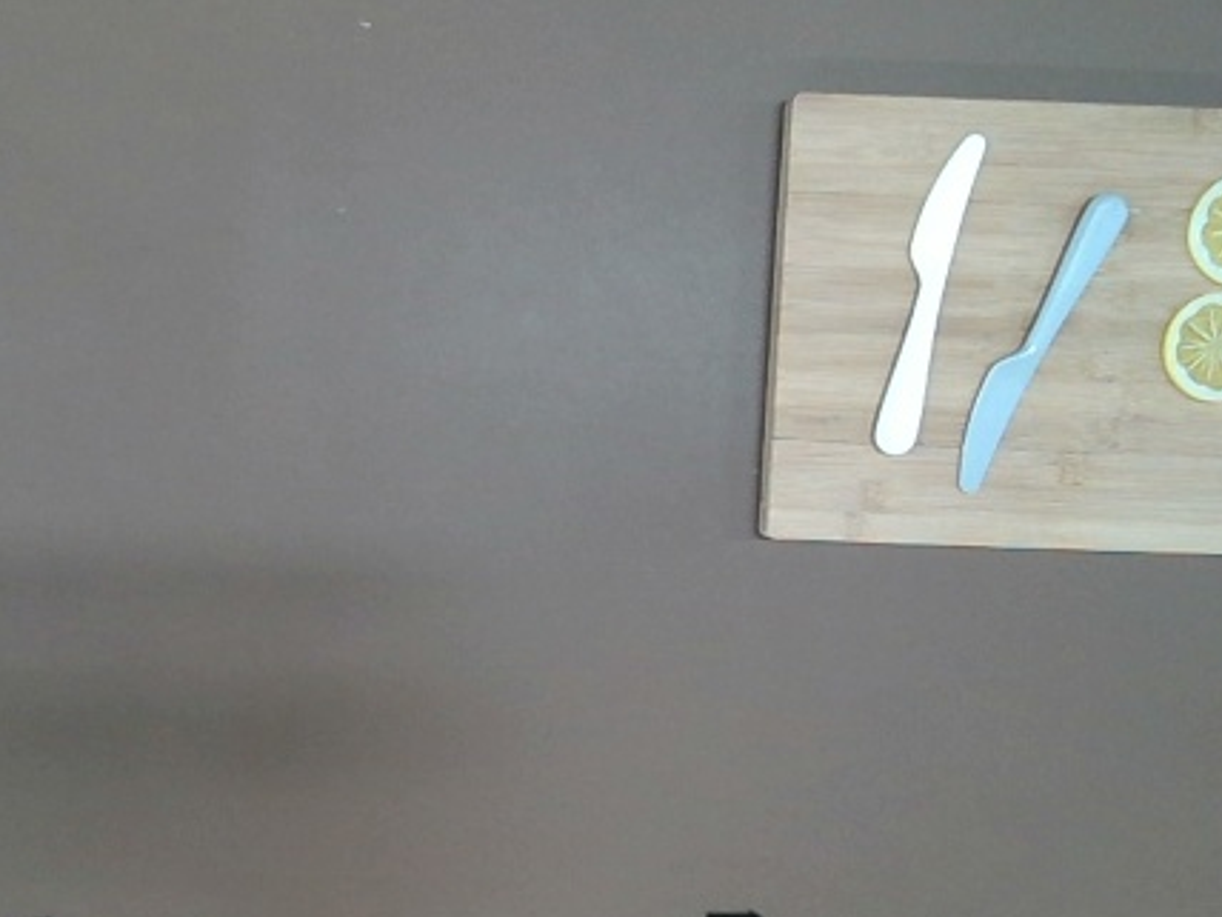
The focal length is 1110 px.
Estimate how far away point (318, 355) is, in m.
0.613
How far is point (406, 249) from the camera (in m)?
0.607
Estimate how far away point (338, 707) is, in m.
0.634
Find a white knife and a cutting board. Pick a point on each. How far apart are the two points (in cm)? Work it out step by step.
White knife: at (937, 232), depth: about 59.0 cm
Cutting board: at (1114, 461), depth: about 60.5 cm
Offset across the image: about 16.1 cm
Depth offset = 60.5 - 59.0 = 1.5 cm
Total distance = sqrt(offset across the image^2 + depth offset^2) = sqrt(16.1^2 + 1.5^2) = 16.2 cm
